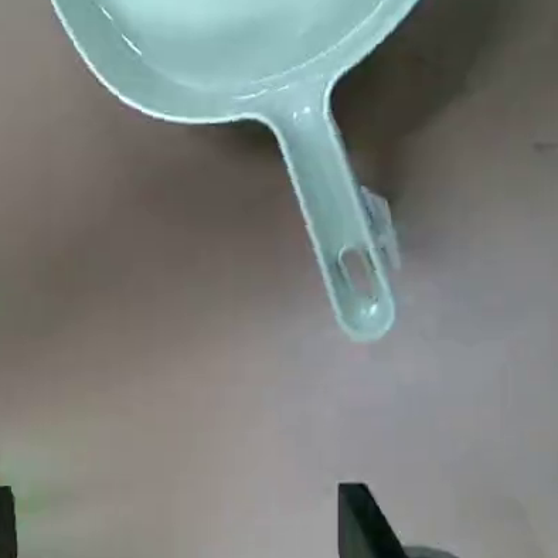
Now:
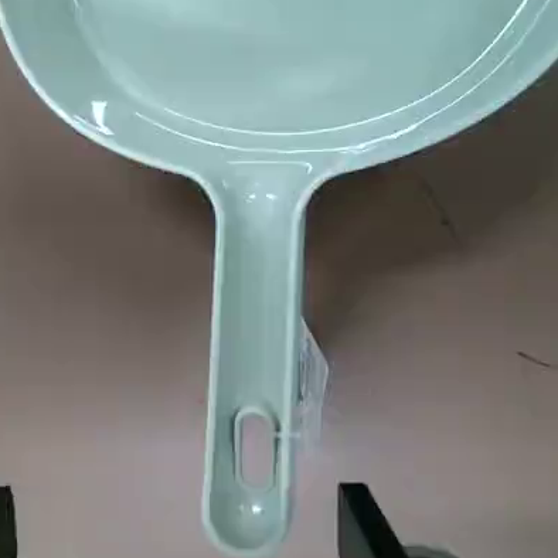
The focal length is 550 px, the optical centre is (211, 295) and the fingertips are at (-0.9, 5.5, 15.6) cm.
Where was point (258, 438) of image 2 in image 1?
[356, 264]
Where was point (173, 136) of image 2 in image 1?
[231, 99]
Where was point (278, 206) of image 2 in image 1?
[313, 114]
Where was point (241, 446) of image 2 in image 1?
[348, 273]
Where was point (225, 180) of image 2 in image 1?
[273, 110]
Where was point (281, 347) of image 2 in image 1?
[349, 201]
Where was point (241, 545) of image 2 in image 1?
[369, 331]
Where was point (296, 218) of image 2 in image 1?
[327, 117]
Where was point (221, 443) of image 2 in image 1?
[335, 279]
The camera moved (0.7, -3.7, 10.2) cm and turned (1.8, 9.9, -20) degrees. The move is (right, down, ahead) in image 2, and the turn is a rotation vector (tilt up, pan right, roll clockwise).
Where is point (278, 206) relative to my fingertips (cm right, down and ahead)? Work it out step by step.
In image 1: (313, 114)
Lens distortion: small
Corrected for the turn = (313, 114) rotated by (-1.8, -9.9, 20) degrees = (269, 165)
Shift in y = 165 − 206 = -41 px
Pixels from centre = 165 − 295 = -130 px
Depth = (focal length × move down − pixels from centre × move ahead) / shift = (550 × (-3.7) − (-130) × 10.2) / (-41) = (-2035 − (-1326)) / (-41) = -709 / (-41) = 17.3 cm
Right of the camera = (x − centre x) × depth / focal length = (278 − 211) × 17.3 / 550 = 2.1 cm
Down from the camera = (y − centre y) × depth / focal length = (206 − 295) × 17.3 / 550 = -2.8 cm
Offset = (right, down, depth) − fingertips = (2.1, -2.8, 17.3) − (-0.9, 5.5, 15.6) = (3.0, -8.3, 1.7) cm
Between the fingers? no
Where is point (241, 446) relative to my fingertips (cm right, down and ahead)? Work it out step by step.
In image 1: (348, 273)
Lens distortion: small
Corrected for the turn = (348, 273) rotated by (-1.8, -9.9, 20) degrees = (249, 321)
Shift in y = 321 − 446 = -125 px
Pixels from centre = 321 − 295 = 26 px
Depth = (focal length × move down − pixels from centre × move ahead) / shift = (550 × (-3.7) − 26 × 10.2) / (-125) = (-2035 − 265.2) / (-125) = -2300.2 / (-125) = 18.4 cm
Right of the camera = (x − centre x) × depth / focal length = (241 − 211) × 18.4 / 550 = 1.0 cm
Down from the camera = (y − centre y) × depth / focal length = (446 − 295) × 18.4 / 550 = 5.1 cm
Offset = (right, down, depth) − fingertips = (1.0, 5.1, 18.4) − (-0.9, 5.5, 15.6) = (1.9, -0.4, 2.8) cm
Between the fingers? no
